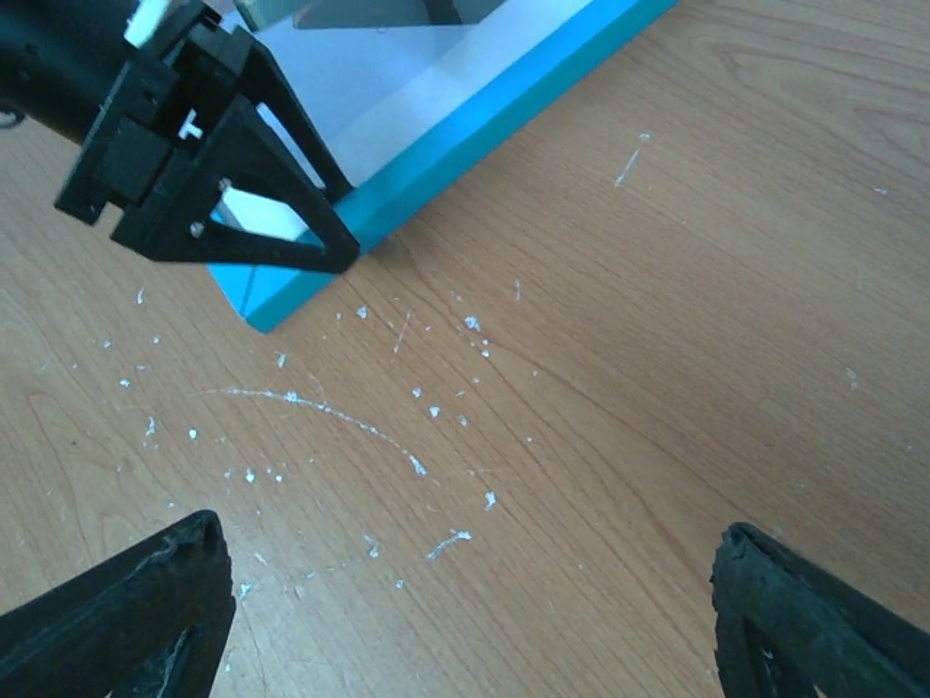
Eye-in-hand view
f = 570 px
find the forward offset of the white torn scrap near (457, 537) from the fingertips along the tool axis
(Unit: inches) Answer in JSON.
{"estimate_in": 3.8}
